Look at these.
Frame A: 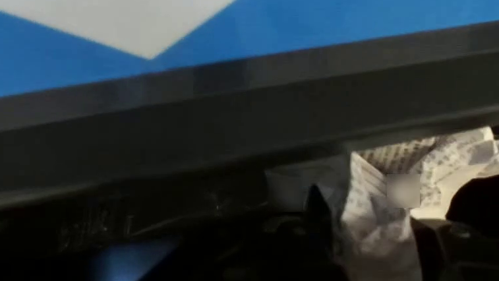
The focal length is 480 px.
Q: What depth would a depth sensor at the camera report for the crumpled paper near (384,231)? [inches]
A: Seen from the camera, the crumpled paper near (384,231) lies at a depth of 5.2 inches.
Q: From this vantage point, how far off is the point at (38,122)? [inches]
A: The camera's distance to the point at (38,122) comes out to 4.2 inches.
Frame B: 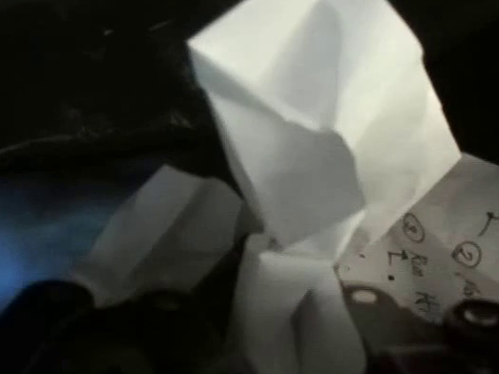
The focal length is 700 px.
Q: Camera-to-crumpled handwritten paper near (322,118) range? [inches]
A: The distance from the camera to the crumpled handwritten paper near (322,118) is 5.0 inches.
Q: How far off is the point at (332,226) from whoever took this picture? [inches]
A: The range from the camera to the point at (332,226) is 5.2 inches.
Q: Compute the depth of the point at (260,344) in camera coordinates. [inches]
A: The camera's distance to the point at (260,344) comes out to 5.0 inches.
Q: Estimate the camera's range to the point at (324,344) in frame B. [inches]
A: The camera's distance to the point at (324,344) in frame B comes out to 4.7 inches.
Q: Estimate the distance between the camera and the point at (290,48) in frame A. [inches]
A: In camera coordinates, the point at (290,48) in frame A has a depth of 4.5 inches.
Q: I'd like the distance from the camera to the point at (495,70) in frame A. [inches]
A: In camera coordinates, the point at (495,70) in frame A has a depth of 4.6 inches.
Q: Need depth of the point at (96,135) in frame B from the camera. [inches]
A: Looking through the camera, the point at (96,135) in frame B is about 19.5 inches away.
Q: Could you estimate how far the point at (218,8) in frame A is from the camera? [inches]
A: The camera is separated from the point at (218,8) in frame A by 4.6 inches.
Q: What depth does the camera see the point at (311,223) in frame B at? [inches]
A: The point at (311,223) in frame B appears at a camera distance of 5.3 inches.
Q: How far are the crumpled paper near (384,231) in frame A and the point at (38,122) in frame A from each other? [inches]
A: distance from the crumpled paper near (384,231) in frame A to the point at (38,122) in frame A is roughly 3.6 inches
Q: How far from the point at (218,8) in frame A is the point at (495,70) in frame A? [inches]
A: The real-world distance between the point at (495,70) in frame A and the point at (218,8) in frame A is approximately 2.7 inches.
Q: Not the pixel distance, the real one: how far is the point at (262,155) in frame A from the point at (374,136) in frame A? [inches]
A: The vector from the point at (262,155) in frame A to the point at (374,136) in frame A has a length of 1.1 inches.
